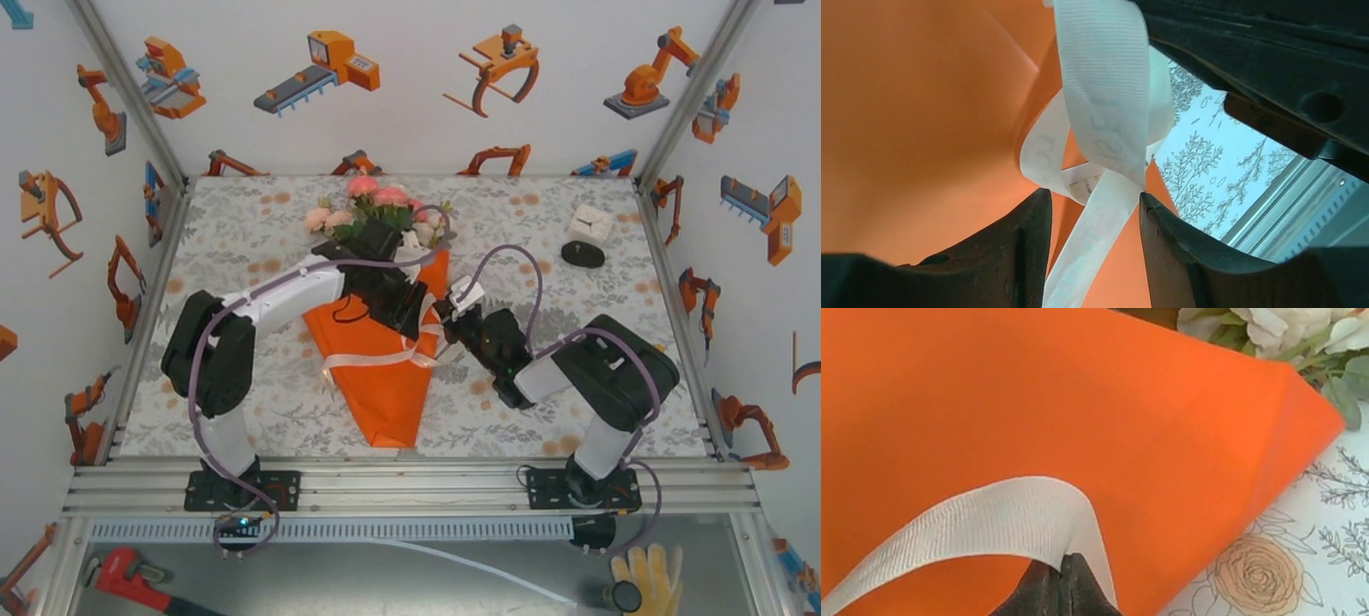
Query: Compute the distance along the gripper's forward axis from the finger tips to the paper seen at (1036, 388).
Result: 3.5 in.
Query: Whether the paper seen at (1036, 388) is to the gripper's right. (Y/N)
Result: N.
